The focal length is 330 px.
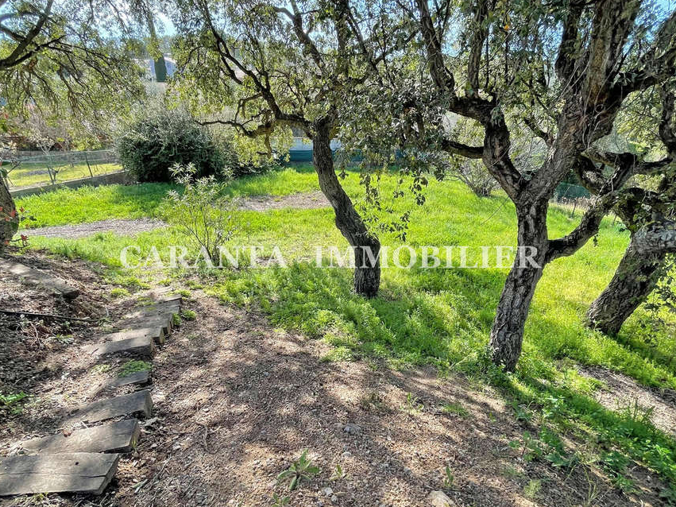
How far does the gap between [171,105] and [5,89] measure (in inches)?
138

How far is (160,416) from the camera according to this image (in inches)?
94.6

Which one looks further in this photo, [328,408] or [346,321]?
[346,321]

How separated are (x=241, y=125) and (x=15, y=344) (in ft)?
13.8

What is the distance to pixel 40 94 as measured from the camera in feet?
22.7

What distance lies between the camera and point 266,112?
5.41m

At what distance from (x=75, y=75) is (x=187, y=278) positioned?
15.5 feet

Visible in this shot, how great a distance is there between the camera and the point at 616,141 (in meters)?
5.56

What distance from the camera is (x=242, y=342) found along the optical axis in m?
3.71

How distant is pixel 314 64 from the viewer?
4.79 metres

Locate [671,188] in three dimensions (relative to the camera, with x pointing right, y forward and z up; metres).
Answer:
(3.25, 3.24, 0.63)

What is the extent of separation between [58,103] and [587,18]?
359 inches

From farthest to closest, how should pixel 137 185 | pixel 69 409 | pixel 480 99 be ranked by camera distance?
1. pixel 137 185
2. pixel 480 99
3. pixel 69 409

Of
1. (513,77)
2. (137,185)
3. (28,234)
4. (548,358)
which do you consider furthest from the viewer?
(137,185)

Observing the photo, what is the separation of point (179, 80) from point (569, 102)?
5.57 metres

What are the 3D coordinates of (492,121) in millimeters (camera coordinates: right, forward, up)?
(1442, 3101, 1231)

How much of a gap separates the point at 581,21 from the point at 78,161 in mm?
18435

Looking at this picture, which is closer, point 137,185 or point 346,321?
point 346,321

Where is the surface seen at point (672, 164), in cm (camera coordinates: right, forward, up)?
(300, 299, 80)

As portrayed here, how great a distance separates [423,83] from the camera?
116 inches

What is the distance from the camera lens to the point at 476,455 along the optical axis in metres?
2.30

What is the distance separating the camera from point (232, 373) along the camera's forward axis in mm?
3073

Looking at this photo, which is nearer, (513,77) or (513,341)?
(513,77)
